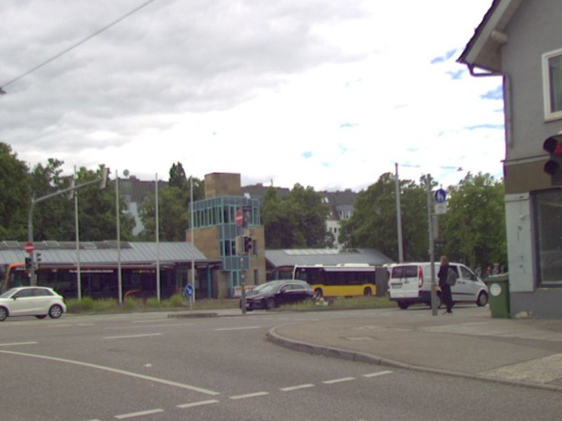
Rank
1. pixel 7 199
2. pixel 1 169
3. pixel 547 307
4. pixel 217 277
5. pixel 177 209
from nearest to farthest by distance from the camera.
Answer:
pixel 547 307, pixel 217 277, pixel 1 169, pixel 7 199, pixel 177 209

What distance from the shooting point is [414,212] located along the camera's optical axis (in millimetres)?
75093

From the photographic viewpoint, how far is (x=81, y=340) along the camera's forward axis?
13.5 m

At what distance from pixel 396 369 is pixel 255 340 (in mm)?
4222

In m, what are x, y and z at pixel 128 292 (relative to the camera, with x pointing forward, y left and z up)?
(46.17, 10.37, -5.40)

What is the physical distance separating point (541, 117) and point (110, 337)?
10601mm

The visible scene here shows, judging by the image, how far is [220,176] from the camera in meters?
65.2

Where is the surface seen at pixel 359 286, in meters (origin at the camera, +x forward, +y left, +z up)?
(62.84, -6.95, -6.72)

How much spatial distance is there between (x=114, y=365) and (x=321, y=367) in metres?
2.85

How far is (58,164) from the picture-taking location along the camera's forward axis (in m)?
71.0

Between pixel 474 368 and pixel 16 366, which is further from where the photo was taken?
pixel 16 366

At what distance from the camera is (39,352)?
35.9 feet

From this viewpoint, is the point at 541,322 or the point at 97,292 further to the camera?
the point at 97,292

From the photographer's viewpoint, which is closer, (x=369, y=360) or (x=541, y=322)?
(x=369, y=360)

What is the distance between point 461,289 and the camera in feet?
97.4

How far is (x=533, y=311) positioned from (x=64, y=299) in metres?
20.7

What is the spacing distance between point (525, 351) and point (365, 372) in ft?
8.53

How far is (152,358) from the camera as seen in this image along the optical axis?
401 inches

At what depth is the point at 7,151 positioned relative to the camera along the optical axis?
223 ft

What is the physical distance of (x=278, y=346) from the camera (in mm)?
11551

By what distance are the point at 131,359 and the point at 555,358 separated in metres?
5.81

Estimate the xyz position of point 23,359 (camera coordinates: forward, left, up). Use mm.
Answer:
(10175, 3915, -2199)

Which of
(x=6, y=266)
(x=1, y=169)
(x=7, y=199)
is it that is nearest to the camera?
(x=6, y=266)
